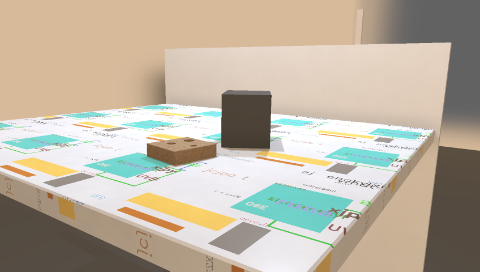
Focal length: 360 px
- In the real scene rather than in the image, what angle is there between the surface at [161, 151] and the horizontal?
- 90 degrees
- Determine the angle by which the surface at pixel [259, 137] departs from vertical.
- 0 degrees
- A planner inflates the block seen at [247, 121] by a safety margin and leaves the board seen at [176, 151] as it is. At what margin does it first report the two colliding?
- 4.5 centimetres
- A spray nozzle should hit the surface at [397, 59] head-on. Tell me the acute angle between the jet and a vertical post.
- 90 degrees
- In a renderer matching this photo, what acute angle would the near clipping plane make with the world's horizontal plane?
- 79 degrees
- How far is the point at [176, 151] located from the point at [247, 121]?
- 14.3 centimetres
